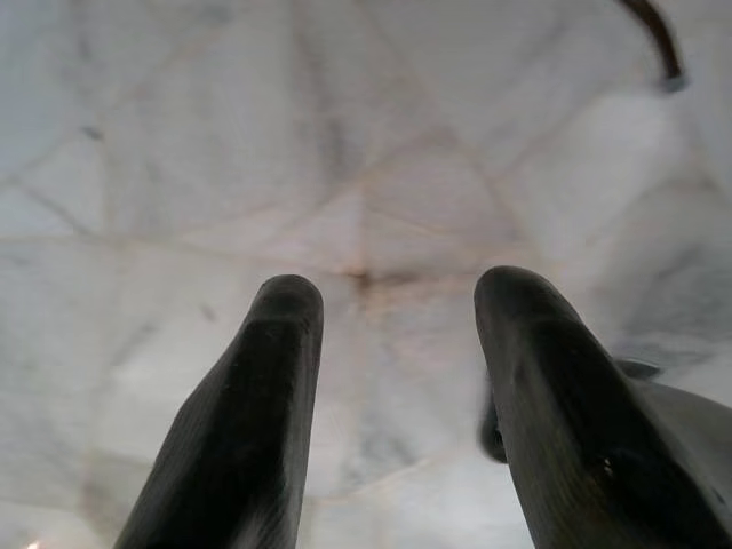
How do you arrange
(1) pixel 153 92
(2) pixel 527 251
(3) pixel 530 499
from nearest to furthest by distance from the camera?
1. (3) pixel 530 499
2. (2) pixel 527 251
3. (1) pixel 153 92

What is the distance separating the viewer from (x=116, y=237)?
75.5cm

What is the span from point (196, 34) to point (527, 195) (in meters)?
0.648

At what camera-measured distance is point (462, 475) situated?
2.081 feet

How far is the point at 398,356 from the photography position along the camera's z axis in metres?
0.644

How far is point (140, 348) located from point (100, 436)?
147mm

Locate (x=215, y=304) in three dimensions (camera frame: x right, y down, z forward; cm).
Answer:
(-22.5, 4.3, 66.6)

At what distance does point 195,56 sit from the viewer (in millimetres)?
821

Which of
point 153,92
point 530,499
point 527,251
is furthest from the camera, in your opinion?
point 153,92

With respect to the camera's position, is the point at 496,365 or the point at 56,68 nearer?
the point at 496,365

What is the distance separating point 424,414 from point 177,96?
678 millimetres

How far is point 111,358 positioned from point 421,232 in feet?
1.653

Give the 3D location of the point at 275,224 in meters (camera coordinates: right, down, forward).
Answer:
(-0.140, -0.072, 0.666)

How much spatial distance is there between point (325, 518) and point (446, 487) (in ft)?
0.569

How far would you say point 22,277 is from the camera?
0.780m

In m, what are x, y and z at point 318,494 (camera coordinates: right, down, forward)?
(-0.075, 0.305, 0.644)

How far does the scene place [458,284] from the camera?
2.109 ft

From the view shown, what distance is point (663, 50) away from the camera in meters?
0.583

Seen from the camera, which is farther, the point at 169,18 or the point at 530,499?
the point at 169,18

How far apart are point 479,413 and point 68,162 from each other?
822mm

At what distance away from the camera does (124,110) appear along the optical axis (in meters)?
0.833

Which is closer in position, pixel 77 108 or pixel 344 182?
pixel 344 182

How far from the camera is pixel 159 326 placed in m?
0.684
